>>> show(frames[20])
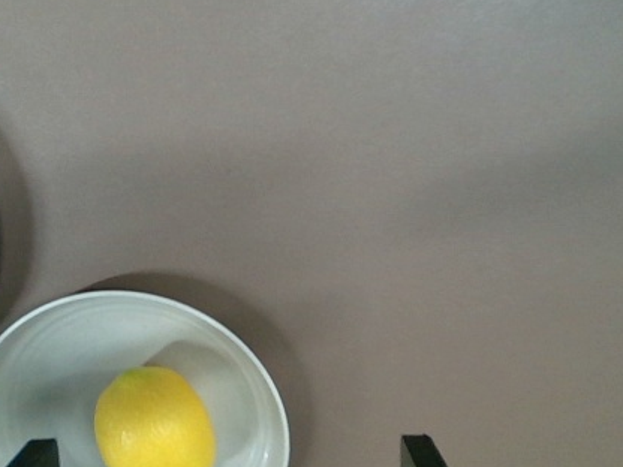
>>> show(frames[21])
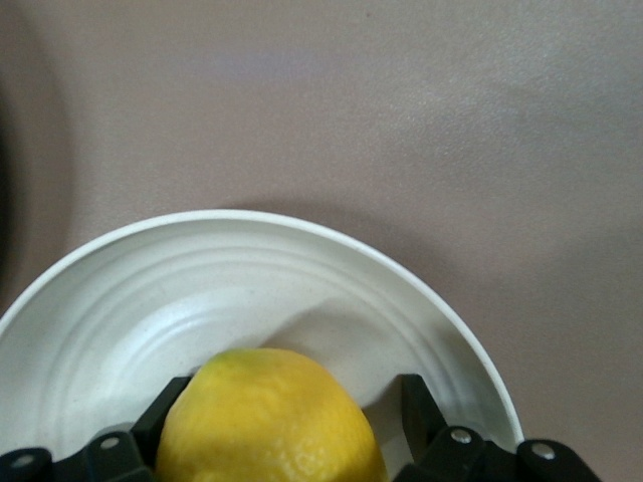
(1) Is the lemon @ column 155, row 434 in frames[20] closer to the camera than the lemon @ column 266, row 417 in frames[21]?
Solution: No.
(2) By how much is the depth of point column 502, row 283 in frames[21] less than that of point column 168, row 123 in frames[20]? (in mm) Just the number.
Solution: 181
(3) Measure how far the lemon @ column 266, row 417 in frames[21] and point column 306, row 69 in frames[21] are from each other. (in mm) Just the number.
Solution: 112
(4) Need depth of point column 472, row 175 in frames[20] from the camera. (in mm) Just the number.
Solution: 334
